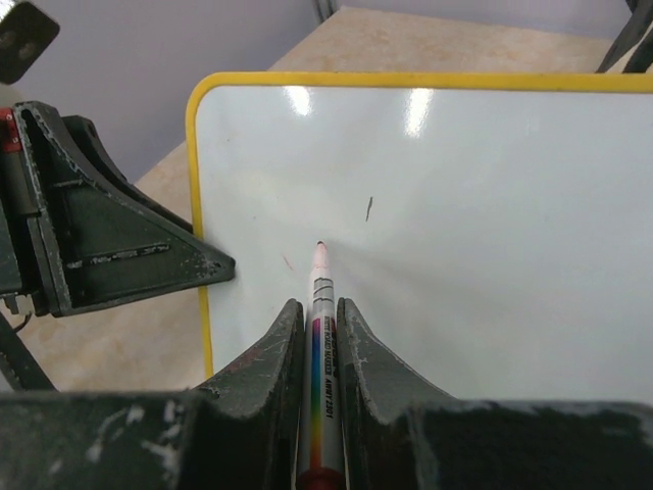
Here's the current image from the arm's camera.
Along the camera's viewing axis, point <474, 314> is 0.185 metres out.
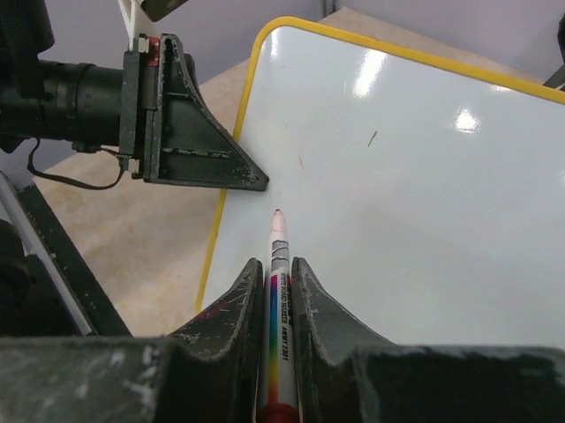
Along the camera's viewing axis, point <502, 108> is 0.215 metres out.
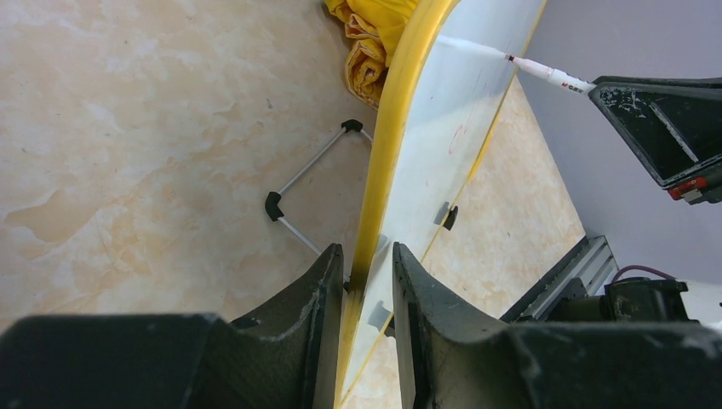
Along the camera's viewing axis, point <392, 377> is 0.341 metres out.
